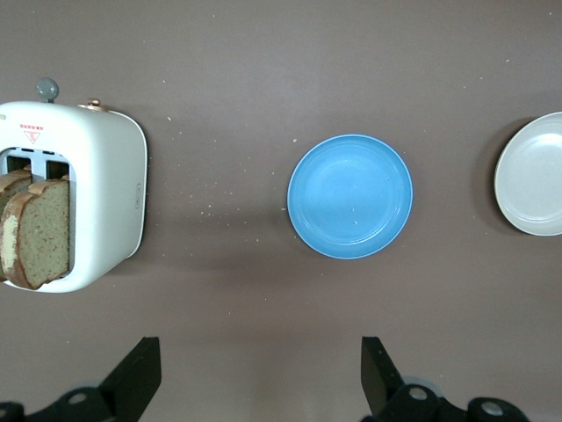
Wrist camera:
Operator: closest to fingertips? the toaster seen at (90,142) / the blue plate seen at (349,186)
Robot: the toaster
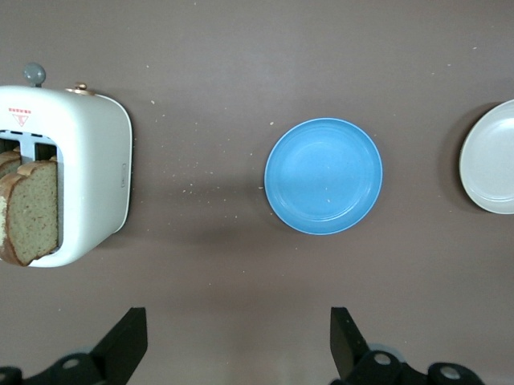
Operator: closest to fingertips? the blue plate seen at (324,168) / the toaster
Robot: the toaster
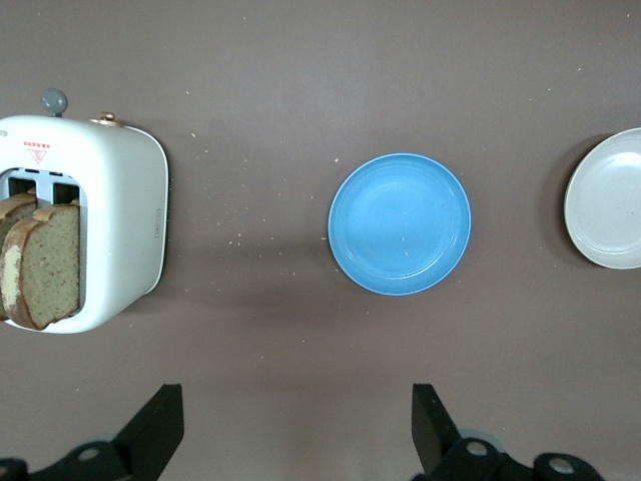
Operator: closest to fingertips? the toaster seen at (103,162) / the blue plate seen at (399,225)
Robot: the toaster
